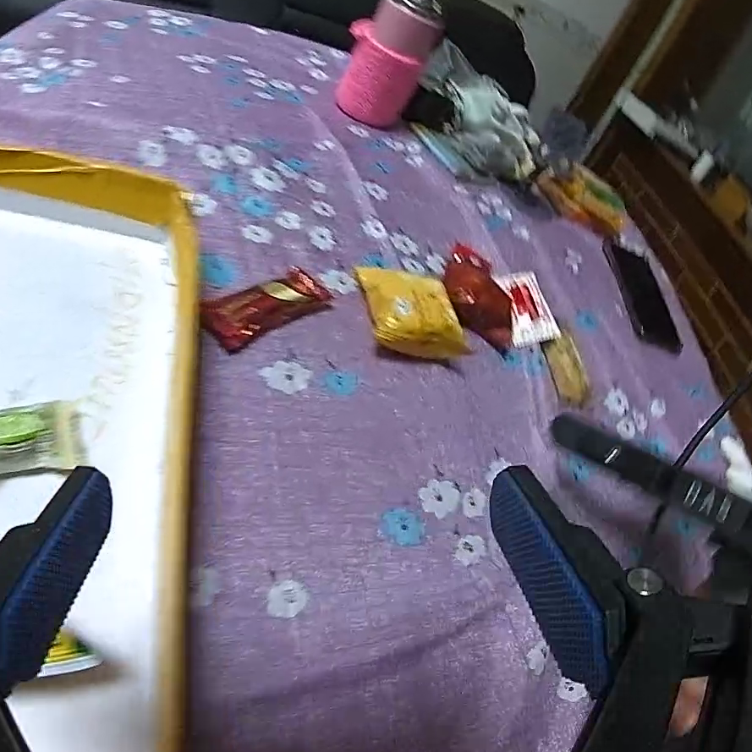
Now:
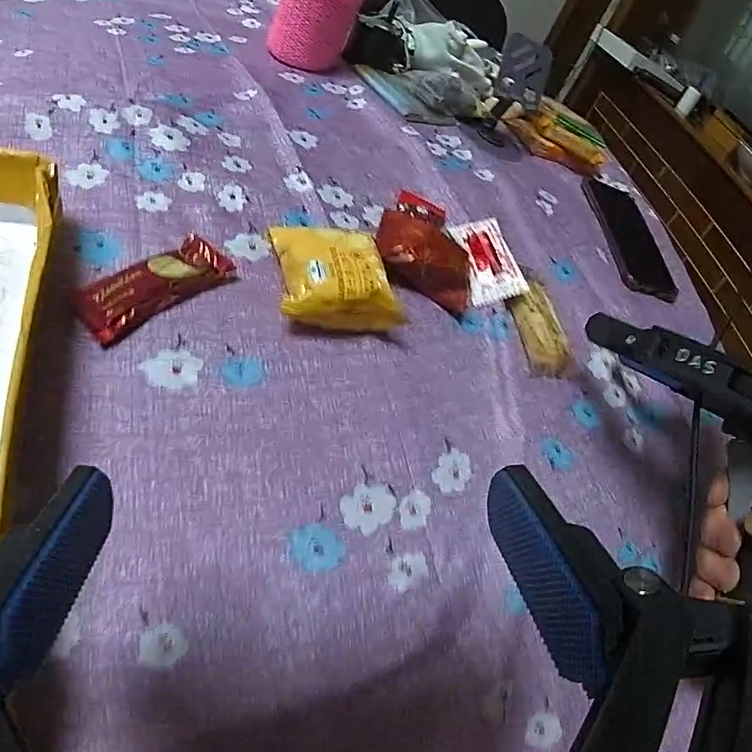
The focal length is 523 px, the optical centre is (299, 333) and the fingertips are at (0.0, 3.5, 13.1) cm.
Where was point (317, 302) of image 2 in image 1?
[402, 331]
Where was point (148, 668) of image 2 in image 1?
[275, 617]
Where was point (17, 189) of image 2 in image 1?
[149, 208]
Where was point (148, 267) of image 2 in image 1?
[264, 291]
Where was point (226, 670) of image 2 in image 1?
[336, 620]
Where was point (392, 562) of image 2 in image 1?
[458, 541]
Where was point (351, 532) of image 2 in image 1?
[428, 516]
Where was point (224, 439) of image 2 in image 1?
[330, 436]
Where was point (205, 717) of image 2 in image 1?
[319, 659]
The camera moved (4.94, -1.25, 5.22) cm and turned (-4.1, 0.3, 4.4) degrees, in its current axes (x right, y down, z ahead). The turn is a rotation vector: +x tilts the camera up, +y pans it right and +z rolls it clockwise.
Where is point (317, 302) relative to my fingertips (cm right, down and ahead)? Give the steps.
Same point in image 1: (402, 331)
Lens distortion: small
With the camera's turn undone = (402, 331) rotated by (4.1, -0.3, -4.4) degrees = (398, 286)
Disparity in x = 398 - 317 = 81 px
Pixels from centre = 398 - 299 = 99 px
Depth = (focal length · move right - pixels from centre · move ahead) / disparity = (523 · 4.94 - 99 · 5.22) / 81 = (2583.62 - 516.78) / 81 = 2066.84 / 81 = 25.5 cm
Right of the camera = (x - centre x) · depth / focal length = (317 - 299) · 25.5 / 523 = 0.9 cm
Down from the camera = (y - centre y) · depth / focal length = (302 - 333) · 25.5 / 523 = -1.5 cm
From the fingertips = (right, down, depth) - fingertips = (0.9, -1.5, 25.5) - (0.0, 3.5, 13.1) = (0.9, -5.0, 12.4) cm
If I closed now, would that point be between the fingertips? no
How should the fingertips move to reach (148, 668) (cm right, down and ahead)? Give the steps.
Same point in image 1: (275, 617)
Lens distortion: too large to triangulate
Depth ≈ 14.7 cm
Right of the camera ≈ -5.2 cm
Down from the camera ≈ 11.5 cm
From the fingertips = (right, down, depth) - fingertips = (-5.2, 11.5, 14.7) - (0.0, 3.5, 13.1) = (-5.2, 8.0, 1.6) cm
If I closed now, would that point be between the fingertips? no
